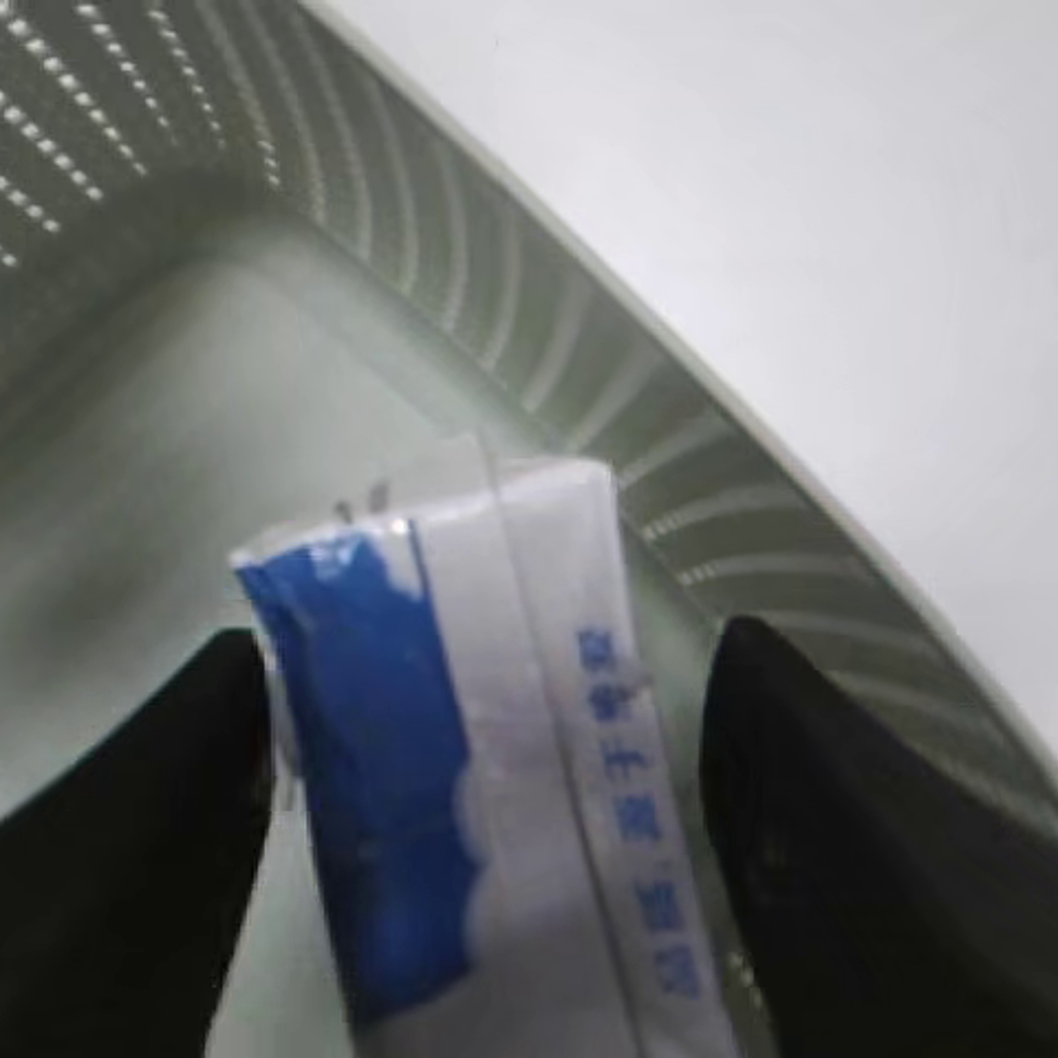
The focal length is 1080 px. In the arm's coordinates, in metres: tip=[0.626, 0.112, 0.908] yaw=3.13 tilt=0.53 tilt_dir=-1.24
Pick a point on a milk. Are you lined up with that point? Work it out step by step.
Milk: pixel (391, 728)
Spot straight below the gripper: (492, 715)
Error right in the image: about -0.007 m
Error up in the image: about 0.001 m
Image right, in the arm's axes = (cos(yaw), sin(yaw)) = (cos(3.13), sin(3.13)) = (-1.000, 0.012)
Image up, in the arm's axes = (-sin(yaw), cos(yaw)) = (-0.012, -1.000)
Move = error right * image right + error up * image up = -0.007 * (-1.000, 0.012) + 0.001 * (-0.012, -1.000) = (0.007, -0.001) m
New position = tip + move = (0.626, 0.112) + (0.007, -0.001) = (0.633, 0.111) m
Length of the move = sqrt(0.007^2 + (-0.001)^2) = 0.007 m
Lined up (within 0.02 m)? 0.007 < 0.02, so yes
